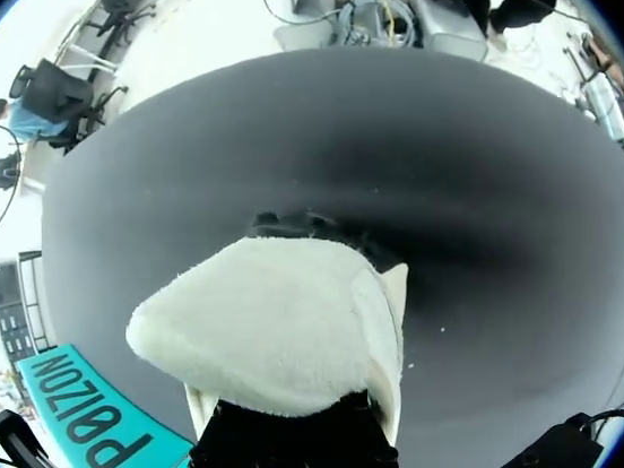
Point (464, 391) lies at roughly 11.4 centimeters from the camera.
Point (340, 137) lies at roughly 13.7 centimeters from the camera.
Point (438, 318) lies at roughly 12.2 centimeters from the camera.
Point (301, 192) lies at roughly 14.2 centimeters from the camera.
Point (358, 164) lies at roughly 13.4 centimeters from the camera.
Point (128, 157) lies at roughly 18.7 centimeters from the camera.
Measured in 3D, the distance from point (103, 224) to point (340, 137) is 27.1 centimeters.
In this image, the depth of point (103, 224) is roughly 20.0 centimeters.
